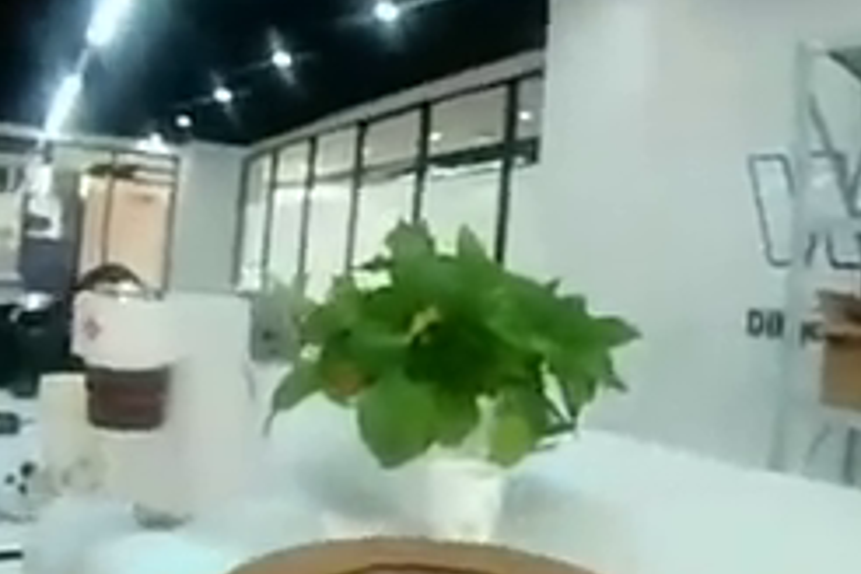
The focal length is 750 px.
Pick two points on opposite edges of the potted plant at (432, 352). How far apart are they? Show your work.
True span ≈ 26.8 cm
Edge pixels: (339, 280), (546, 441)
Apparent span = √((546 − 339)² + (441 − 280)²) = 262 px
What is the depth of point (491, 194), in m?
4.795
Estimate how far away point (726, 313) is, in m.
2.858
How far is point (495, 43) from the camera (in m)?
4.704
